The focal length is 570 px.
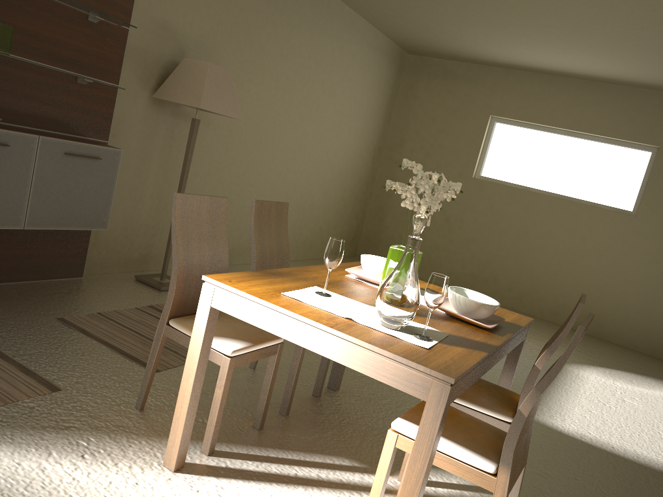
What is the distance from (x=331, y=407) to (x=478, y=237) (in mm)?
5019

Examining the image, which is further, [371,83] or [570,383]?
[371,83]

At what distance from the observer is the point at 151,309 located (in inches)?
158

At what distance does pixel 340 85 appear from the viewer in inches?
267

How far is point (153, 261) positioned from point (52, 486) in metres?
3.13

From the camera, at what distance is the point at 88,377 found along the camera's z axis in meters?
2.82

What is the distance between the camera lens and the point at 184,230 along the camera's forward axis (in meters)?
2.55

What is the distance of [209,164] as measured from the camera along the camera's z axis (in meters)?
5.23

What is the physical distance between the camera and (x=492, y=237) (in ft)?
24.9

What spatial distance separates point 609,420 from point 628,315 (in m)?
3.15

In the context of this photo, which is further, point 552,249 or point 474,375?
point 552,249

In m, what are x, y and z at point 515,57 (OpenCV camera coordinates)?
(2.18, -2.27, 6.83)

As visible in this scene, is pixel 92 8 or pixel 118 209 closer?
pixel 92 8

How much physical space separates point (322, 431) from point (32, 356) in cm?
151

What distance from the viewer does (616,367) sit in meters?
5.80

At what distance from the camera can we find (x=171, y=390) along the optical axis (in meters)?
2.91

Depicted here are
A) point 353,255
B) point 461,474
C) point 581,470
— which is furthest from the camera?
point 353,255

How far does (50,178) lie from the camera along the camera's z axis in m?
3.48

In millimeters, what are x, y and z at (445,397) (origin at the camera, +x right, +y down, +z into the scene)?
(339, 445, 1713)

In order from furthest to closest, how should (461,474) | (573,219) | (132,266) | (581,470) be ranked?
(573,219)
(132,266)
(581,470)
(461,474)

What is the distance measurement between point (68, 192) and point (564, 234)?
5.79m

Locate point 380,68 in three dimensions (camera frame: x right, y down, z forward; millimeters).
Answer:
(639, -2349, 7506)

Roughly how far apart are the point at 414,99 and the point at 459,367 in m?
6.78
